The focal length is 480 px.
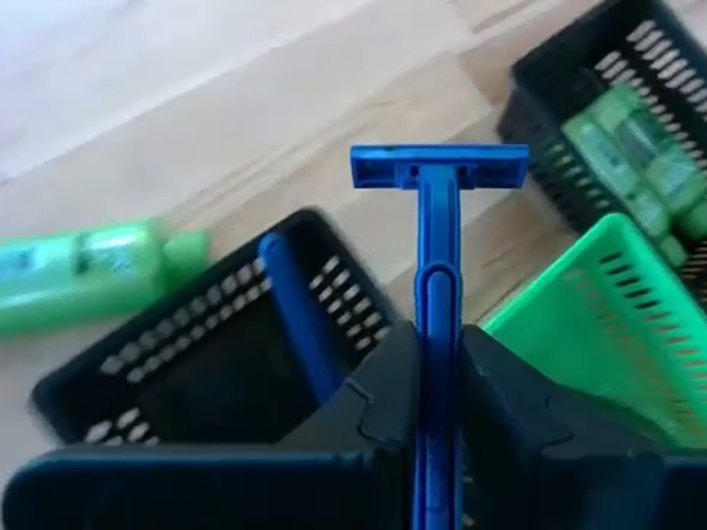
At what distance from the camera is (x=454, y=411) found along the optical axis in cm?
9.1

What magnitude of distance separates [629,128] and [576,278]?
0.301 ft

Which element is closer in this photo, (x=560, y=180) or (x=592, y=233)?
(x=592, y=233)

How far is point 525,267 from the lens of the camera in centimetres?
25.3

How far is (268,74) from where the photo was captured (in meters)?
0.25

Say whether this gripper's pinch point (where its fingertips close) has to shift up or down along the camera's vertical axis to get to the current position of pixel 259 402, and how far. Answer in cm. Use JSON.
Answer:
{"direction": "down", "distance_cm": 4.0}

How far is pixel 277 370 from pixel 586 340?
162 millimetres

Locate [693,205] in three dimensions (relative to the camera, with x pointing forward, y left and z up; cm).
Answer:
(25.4, -19.2, 3.4)

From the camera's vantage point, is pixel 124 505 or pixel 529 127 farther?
pixel 529 127

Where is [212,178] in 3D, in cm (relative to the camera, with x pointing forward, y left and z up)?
(23.2, 6.6, 4.1)

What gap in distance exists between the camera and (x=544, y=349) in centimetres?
24.0

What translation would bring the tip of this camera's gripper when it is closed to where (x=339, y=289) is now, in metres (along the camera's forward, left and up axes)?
(0.083, 0.024, 0.010)

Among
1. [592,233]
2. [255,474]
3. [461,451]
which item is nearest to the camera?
[255,474]

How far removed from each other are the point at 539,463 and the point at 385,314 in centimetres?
12.6

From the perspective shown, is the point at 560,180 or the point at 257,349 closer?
the point at 257,349

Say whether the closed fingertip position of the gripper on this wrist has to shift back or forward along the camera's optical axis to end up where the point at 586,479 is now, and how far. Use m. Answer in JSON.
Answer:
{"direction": "back", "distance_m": 0.065}

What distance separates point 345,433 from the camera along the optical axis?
0.06 m

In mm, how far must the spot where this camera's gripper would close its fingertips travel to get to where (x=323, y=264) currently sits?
90

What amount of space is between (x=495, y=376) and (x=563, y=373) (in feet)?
0.62

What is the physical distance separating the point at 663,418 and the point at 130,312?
266mm

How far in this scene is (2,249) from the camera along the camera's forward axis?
0.616 ft

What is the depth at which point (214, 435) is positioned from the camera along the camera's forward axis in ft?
0.67

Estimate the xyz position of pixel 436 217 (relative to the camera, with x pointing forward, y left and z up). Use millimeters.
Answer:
(104, -18, 10)

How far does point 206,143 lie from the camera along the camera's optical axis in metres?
0.23

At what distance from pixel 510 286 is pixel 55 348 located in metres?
0.21

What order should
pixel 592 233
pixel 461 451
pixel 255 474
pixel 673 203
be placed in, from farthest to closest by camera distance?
1. pixel 673 203
2. pixel 592 233
3. pixel 461 451
4. pixel 255 474

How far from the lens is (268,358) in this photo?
0.707 ft
